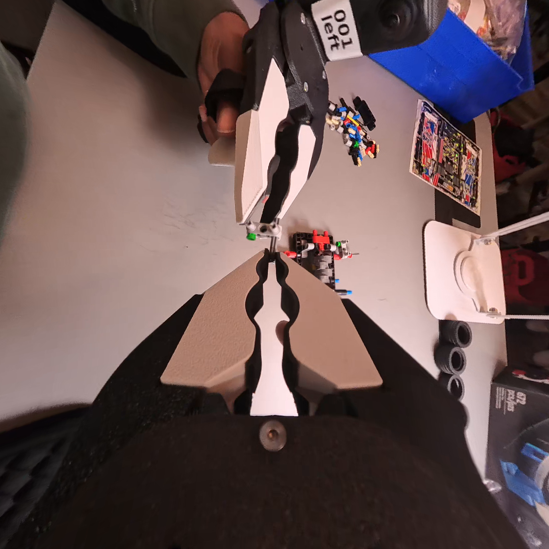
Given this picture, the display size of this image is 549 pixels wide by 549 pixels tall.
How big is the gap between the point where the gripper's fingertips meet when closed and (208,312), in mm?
76

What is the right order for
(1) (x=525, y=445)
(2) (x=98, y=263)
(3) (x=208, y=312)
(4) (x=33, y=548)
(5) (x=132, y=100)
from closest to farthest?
(4) (x=33, y=548) < (3) (x=208, y=312) < (2) (x=98, y=263) < (5) (x=132, y=100) < (1) (x=525, y=445)

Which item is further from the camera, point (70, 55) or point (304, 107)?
point (70, 55)

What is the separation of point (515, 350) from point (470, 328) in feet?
6.717

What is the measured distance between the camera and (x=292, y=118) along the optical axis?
18.6cm

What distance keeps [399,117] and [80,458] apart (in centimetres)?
54.9

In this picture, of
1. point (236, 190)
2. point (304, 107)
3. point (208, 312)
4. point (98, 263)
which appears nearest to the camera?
point (208, 312)

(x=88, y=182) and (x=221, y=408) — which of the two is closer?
(x=221, y=408)

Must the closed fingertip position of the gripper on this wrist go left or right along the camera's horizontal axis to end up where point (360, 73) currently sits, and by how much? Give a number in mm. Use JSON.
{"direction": "right", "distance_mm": 144}

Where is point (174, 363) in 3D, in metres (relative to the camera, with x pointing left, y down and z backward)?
(0.030, 0.026, -0.068)

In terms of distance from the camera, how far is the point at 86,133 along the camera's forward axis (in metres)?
0.222

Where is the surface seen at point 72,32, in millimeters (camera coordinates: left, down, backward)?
(200, -240, -229)

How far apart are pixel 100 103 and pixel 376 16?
253 millimetres

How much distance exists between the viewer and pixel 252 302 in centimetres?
9.7

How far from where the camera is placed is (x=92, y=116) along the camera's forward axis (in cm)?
22.6

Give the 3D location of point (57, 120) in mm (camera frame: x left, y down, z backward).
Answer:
(202, -144, -215)

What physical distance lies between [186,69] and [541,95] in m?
3.659

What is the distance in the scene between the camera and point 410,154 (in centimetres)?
40.8

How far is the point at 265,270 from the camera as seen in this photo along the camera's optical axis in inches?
4.75

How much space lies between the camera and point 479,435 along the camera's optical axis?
0.382 metres

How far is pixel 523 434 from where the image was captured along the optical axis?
35.3 cm

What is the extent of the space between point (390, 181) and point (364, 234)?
4.51 inches

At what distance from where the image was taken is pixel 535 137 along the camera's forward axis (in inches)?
62.42

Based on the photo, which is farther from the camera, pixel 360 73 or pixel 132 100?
pixel 360 73

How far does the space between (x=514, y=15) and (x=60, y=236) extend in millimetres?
729

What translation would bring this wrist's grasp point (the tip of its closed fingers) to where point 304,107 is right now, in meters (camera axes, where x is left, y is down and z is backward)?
(-0.023, -0.114, -0.024)

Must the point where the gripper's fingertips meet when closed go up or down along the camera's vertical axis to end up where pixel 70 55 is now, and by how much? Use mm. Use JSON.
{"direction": "up", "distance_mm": 200}
